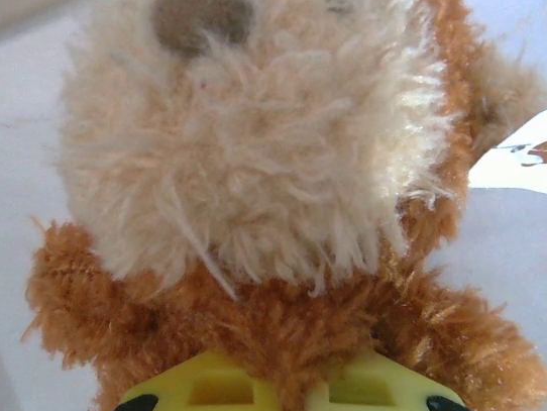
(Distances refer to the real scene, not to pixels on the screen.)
The point at [302, 110] and the point at [517, 323] sit about 6 in from each other.
As far as I can tell, the point at [158, 24] is 3 in from the camera.
The distance of the point at [522, 408] from the point at [260, 371] is about 2 in.
The point at [297, 147] lies at roughly 3 in from the camera.
Depth-wise, the point at [517, 323] exceeds the point at [522, 408] by 3 in.
Of the point at [302, 110] and the point at [32, 152], the one nearer the lens is the point at [302, 110].
The distance from the point at [297, 147] to the point at [32, 152] is 10 in.
